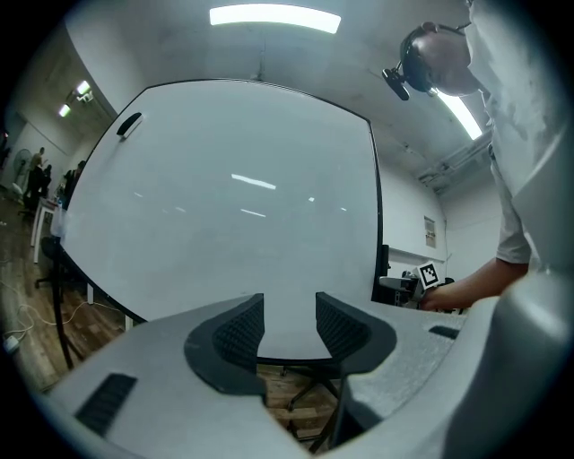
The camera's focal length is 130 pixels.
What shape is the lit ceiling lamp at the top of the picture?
A long rectangle
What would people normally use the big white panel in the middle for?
It is normally used for writing and drawing on with markers that can be wiped off.
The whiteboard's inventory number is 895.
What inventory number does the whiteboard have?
The whiteboard's inventory number is 895.
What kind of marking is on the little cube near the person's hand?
A black and white square code
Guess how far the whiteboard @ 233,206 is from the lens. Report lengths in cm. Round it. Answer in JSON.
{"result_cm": 29}
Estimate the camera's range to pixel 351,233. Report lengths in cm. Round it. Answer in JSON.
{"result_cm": 34}
